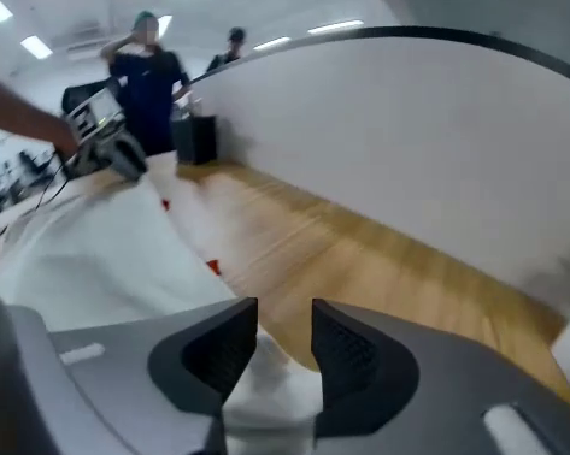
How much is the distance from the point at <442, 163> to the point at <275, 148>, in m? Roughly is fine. approx. 0.28 meters
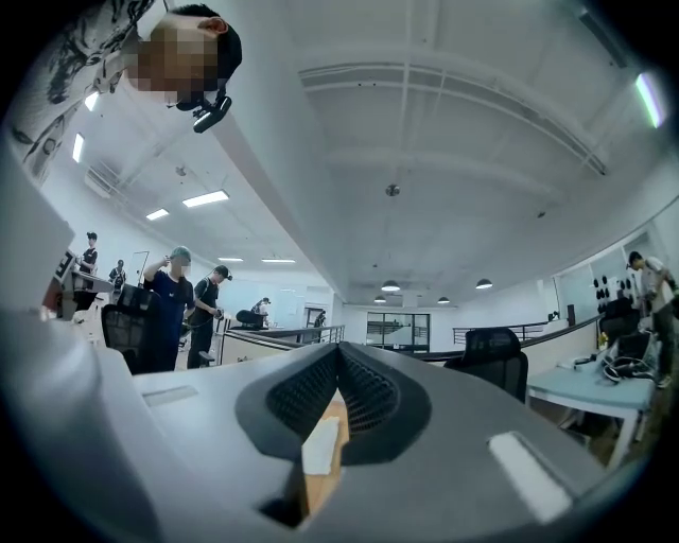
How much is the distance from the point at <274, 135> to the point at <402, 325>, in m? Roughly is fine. approx. 7.50 meters
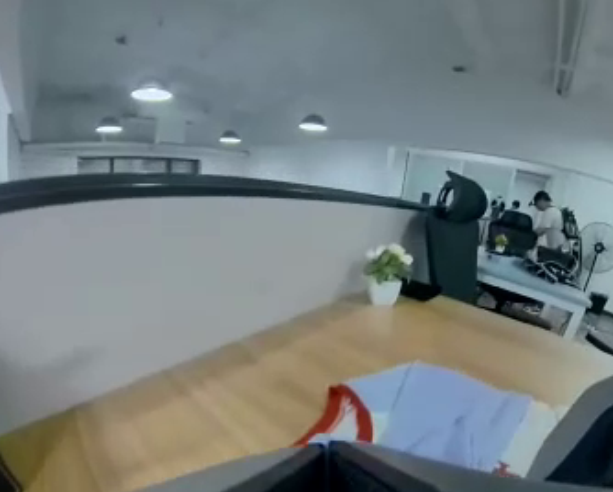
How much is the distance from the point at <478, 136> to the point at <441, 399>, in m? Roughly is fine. approx. 5.47 meters
